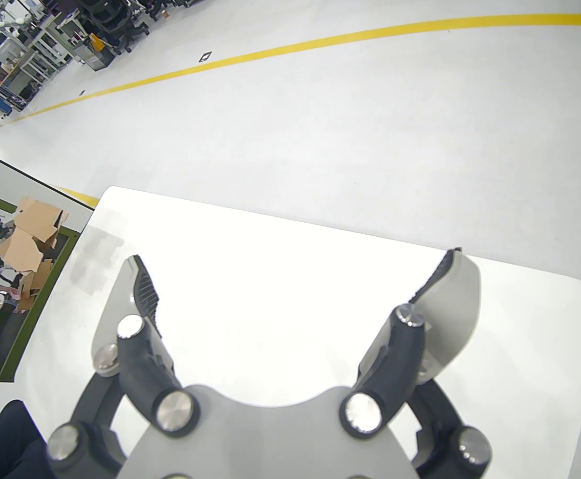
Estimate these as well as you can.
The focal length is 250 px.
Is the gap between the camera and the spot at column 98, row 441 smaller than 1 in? no
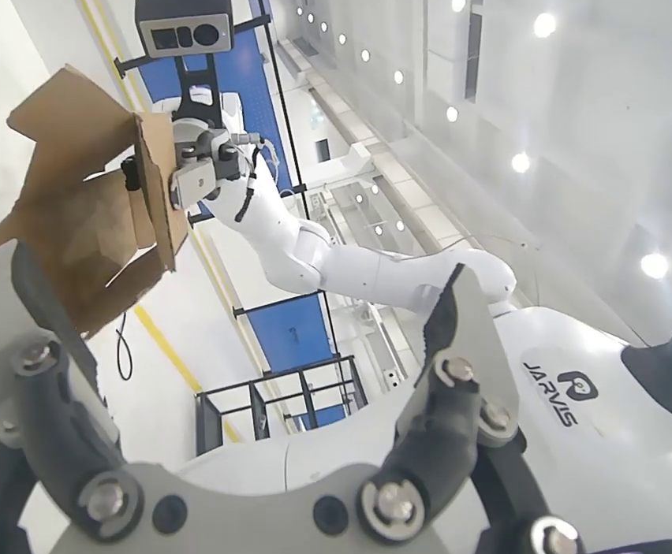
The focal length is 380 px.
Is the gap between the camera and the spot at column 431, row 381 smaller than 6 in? yes
